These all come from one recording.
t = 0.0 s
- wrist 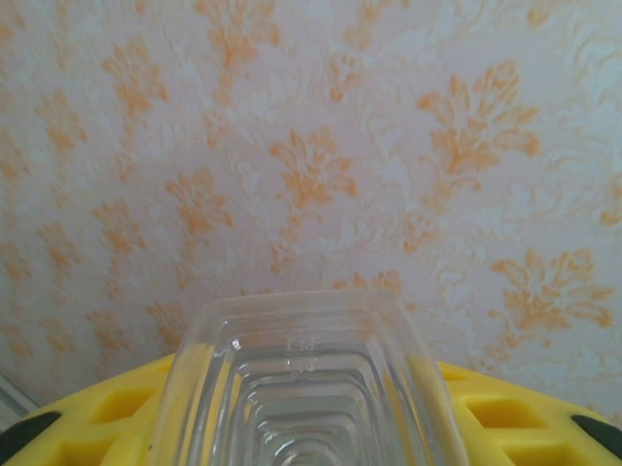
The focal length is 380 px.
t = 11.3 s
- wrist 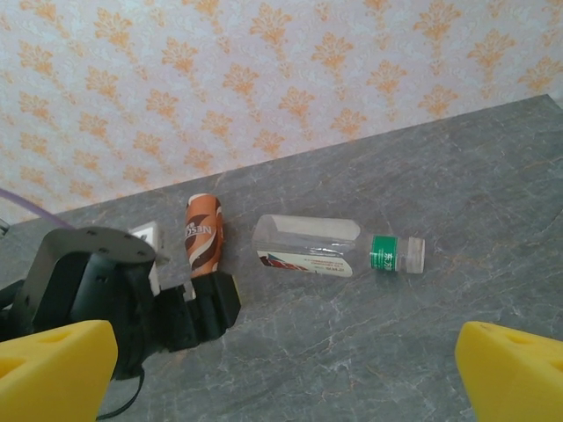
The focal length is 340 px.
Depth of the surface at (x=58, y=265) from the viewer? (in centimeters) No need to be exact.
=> 21 cm
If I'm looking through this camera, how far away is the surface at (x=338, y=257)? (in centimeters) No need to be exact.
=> 39 cm
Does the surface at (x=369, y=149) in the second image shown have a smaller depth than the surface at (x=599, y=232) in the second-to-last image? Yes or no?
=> no
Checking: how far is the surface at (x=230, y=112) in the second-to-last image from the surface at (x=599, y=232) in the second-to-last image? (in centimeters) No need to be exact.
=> 20 cm
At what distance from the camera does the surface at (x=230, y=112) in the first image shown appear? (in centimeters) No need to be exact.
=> 23 cm
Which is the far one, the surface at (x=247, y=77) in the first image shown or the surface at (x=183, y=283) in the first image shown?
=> the surface at (x=183, y=283) in the first image shown
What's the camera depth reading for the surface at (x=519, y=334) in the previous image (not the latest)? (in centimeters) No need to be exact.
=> 20 cm
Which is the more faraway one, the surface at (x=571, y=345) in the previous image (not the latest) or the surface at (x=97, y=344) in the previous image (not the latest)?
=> the surface at (x=97, y=344) in the previous image (not the latest)
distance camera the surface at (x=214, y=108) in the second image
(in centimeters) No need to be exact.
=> 57 cm
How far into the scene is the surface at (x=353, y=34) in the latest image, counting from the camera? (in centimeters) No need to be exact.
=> 47 cm
